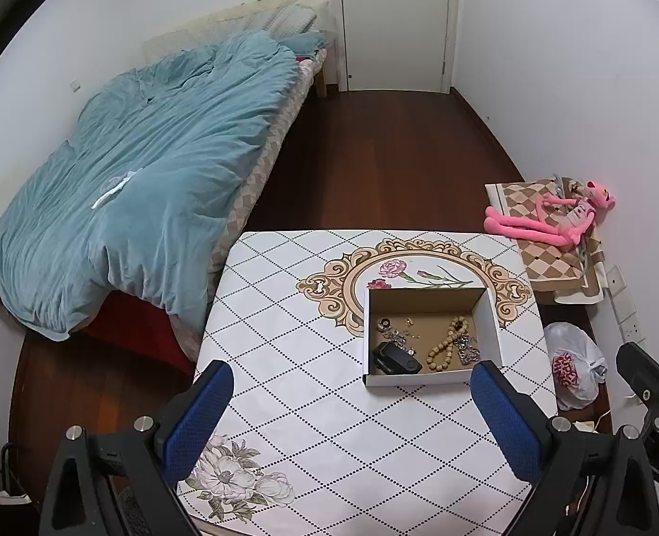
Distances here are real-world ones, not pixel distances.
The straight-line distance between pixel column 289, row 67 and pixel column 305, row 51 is 0.563 m.
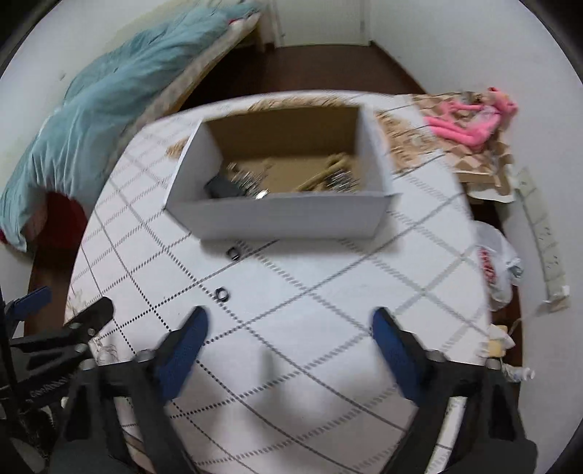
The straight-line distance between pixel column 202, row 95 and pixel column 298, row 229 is 1.613 m.
